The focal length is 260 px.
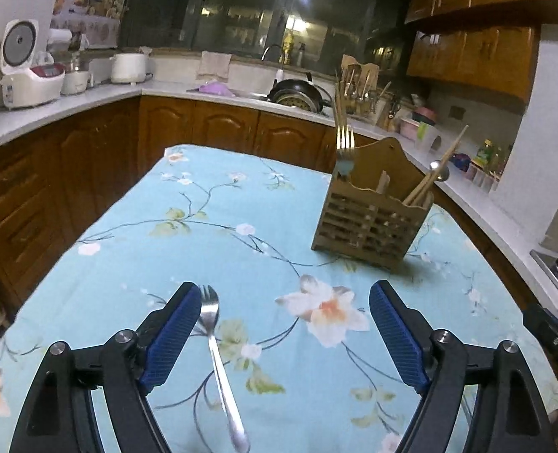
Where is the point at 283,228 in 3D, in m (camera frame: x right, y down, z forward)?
(0.006, 0.003, 0.413)

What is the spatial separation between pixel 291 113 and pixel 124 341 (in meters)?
1.324

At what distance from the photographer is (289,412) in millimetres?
180

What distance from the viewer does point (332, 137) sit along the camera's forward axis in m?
1.303

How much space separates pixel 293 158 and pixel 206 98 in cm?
56.8

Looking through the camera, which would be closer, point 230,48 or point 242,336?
point 242,336

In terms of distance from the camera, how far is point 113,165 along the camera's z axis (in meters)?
1.131

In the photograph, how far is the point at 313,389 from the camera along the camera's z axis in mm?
203

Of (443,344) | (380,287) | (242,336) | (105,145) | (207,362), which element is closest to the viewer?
(443,344)

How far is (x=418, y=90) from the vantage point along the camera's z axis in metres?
1.694

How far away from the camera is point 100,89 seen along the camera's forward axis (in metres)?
1.060

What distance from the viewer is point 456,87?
1.156 metres

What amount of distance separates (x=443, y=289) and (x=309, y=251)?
0.238 m

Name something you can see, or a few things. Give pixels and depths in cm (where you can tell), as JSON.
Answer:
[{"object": "white counter", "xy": [85, 98]}, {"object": "loose metal fork", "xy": [220, 364], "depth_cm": 20.6}, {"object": "blue floral tablecloth", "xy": [253, 233], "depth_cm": 38.3}, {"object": "rice cooker", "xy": [29, 65]}, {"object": "pan", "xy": [295, 92], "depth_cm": 127.7}, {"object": "wooden slatted utensil holder", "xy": [374, 218], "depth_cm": 33.9}]

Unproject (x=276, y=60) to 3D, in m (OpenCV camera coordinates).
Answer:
(-0.020, -1.164, 1.561)

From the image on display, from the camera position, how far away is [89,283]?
0.228m

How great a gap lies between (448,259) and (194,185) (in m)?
0.519

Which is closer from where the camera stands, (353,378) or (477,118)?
(353,378)
